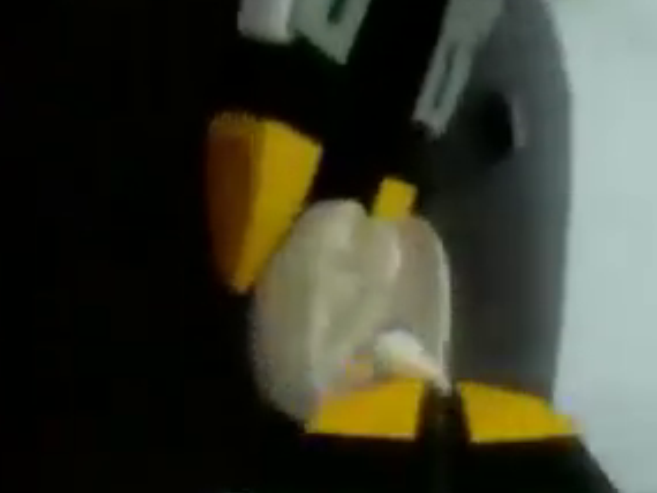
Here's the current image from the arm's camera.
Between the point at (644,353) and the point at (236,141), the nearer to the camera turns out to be the point at (236,141).
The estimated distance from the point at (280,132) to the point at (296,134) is 0.9 cm.
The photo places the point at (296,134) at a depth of 13.0 cm.
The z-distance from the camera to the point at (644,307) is 60.6 cm.
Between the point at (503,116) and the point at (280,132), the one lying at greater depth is the point at (503,116).
